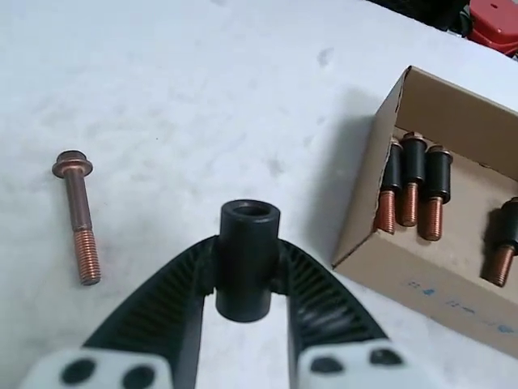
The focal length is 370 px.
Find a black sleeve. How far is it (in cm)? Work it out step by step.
Location: (250, 238)
Edge pixels: (216, 260), (277, 261)
Apparent size = √((277 − 216)² + (261 − 260)²) = 61 px
Physical size ≈ 2.0 cm
Distance = focal length × physical size ÷ apparent size = 370 × 2.0 ÷ 61 = 12.1 cm
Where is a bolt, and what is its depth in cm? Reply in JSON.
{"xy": [77, 215], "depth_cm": 19.2}
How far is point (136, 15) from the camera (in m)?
0.317
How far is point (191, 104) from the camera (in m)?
0.271
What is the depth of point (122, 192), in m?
0.220
